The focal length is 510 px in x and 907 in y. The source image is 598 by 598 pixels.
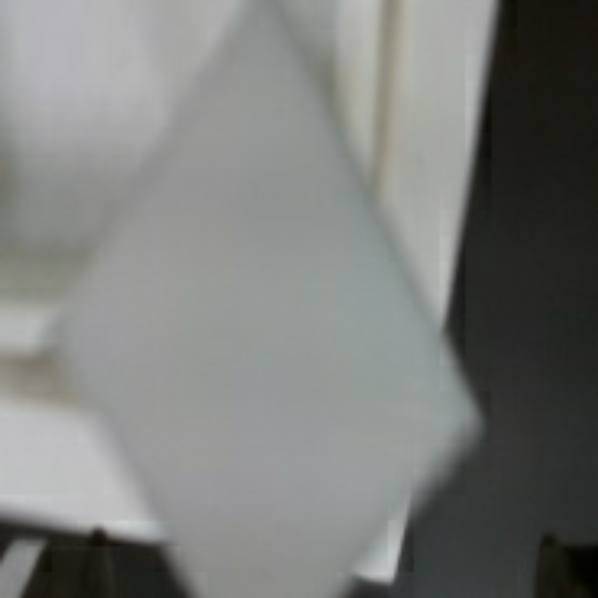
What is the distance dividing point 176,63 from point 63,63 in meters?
0.030

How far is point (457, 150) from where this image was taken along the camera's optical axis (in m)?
0.124

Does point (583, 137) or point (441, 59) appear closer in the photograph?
point (441, 59)

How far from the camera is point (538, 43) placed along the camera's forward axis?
148mm

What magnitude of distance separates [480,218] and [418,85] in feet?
0.160

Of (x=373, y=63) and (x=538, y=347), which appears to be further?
(x=538, y=347)

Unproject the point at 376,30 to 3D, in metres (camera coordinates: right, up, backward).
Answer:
(0.018, 0.034, -0.117)

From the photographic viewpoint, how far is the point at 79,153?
0.462 feet

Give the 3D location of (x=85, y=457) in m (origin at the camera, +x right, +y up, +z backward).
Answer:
(-0.055, -0.023, -0.132)

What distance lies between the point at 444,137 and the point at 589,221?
6.9 cm

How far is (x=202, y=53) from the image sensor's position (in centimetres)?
13.9

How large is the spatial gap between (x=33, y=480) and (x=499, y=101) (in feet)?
0.464

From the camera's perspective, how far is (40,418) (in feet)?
0.422

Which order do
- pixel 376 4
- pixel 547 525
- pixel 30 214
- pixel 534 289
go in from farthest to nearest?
pixel 547 525, pixel 534 289, pixel 30 214, pixel 376 4

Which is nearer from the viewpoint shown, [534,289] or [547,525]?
[534,289]

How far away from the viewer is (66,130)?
0.457 feet

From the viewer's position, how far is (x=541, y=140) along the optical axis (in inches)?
6.10

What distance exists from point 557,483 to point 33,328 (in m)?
0.171

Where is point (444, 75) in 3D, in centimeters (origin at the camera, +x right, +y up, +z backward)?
(3.4, 2.9, -12.0)

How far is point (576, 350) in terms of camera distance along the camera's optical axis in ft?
0.563

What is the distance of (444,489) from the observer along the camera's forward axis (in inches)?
7.02

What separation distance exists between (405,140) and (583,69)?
6.6 centimetres

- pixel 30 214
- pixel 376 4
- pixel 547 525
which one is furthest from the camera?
pixel 547 525
